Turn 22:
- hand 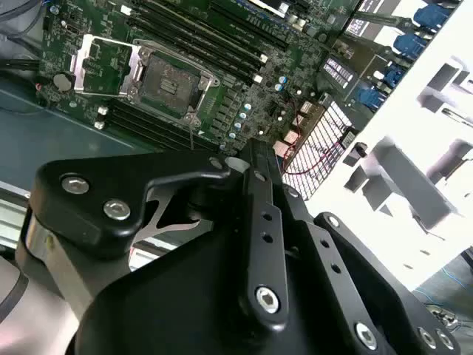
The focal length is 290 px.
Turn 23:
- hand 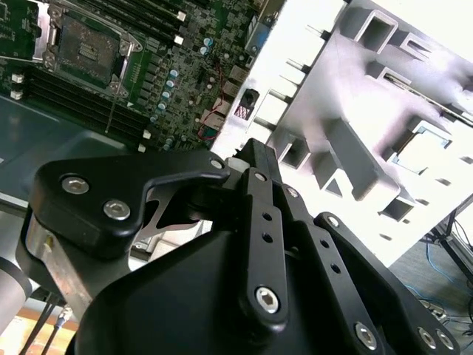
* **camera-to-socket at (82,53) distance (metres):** 0.311
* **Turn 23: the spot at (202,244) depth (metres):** 0.079
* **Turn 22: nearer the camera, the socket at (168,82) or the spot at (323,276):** spot at (323,276)
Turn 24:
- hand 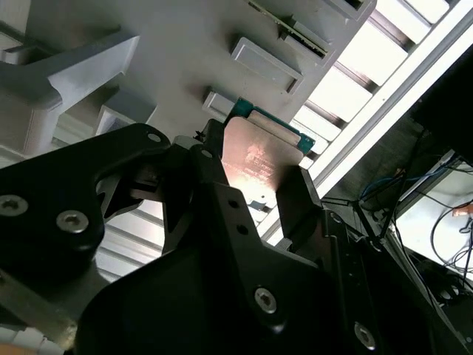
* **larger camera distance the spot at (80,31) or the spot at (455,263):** spot at (455,263)
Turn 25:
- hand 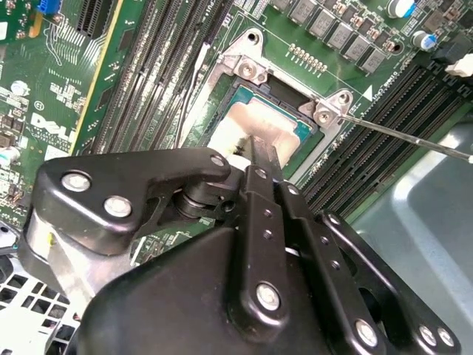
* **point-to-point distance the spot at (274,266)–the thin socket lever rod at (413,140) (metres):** 0.076
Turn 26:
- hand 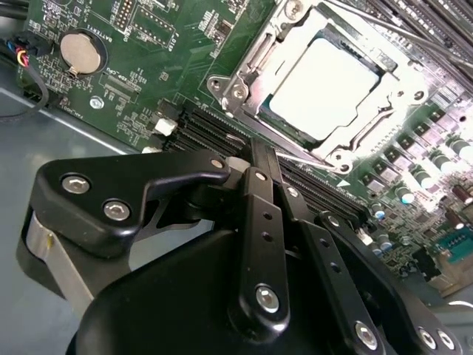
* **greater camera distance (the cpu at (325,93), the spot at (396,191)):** spot at (396,191)
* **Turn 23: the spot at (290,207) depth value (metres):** 0.113
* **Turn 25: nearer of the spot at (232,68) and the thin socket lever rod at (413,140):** thin socket lever rod at (413,140)
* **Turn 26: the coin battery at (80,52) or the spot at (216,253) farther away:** coin battery at (80,52)
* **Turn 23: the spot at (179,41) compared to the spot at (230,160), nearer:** spot at (230,160)
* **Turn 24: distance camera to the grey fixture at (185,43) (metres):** 0.227
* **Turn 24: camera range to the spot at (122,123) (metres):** 0.262
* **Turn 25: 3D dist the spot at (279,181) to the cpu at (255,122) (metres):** 0.039
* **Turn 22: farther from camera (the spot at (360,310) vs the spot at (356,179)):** spot at (356,179)
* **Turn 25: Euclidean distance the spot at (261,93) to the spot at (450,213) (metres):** 0.113
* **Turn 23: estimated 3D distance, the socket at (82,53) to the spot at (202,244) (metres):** 0.317
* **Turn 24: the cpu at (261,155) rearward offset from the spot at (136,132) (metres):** 0.041
